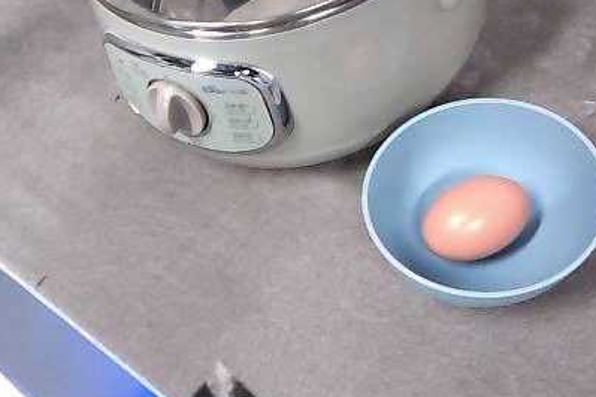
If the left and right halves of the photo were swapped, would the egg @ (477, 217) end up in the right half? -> no
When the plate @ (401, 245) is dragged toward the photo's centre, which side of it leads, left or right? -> left
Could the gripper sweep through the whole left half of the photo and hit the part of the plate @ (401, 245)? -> no
